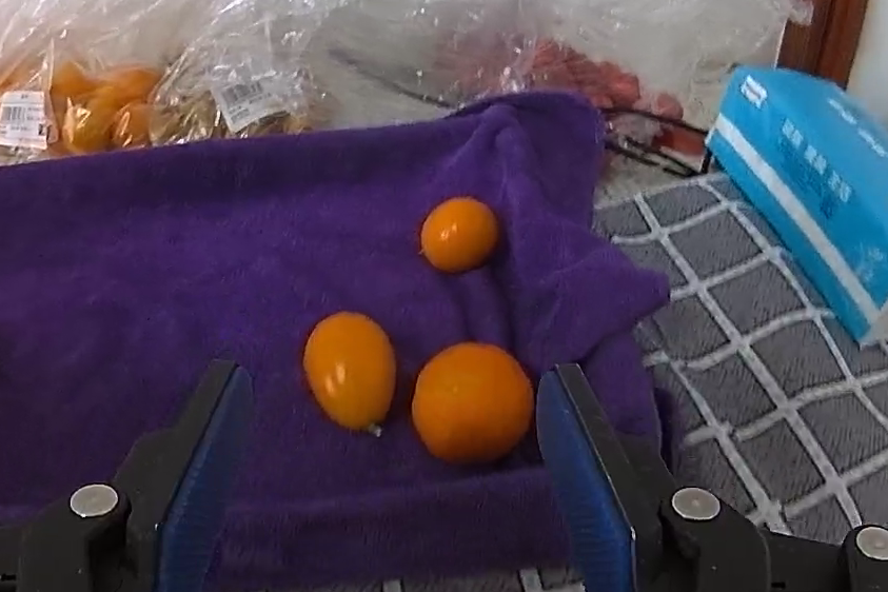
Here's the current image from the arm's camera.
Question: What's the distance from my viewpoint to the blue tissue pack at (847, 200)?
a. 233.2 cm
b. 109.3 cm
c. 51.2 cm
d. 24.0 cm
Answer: d

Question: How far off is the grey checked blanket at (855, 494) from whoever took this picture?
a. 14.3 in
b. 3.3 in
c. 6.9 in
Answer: c

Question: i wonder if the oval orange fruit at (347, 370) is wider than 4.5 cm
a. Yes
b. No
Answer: b

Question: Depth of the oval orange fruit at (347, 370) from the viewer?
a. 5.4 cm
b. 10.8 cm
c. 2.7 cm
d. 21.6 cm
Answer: d

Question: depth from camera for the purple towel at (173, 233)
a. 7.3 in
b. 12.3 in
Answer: b

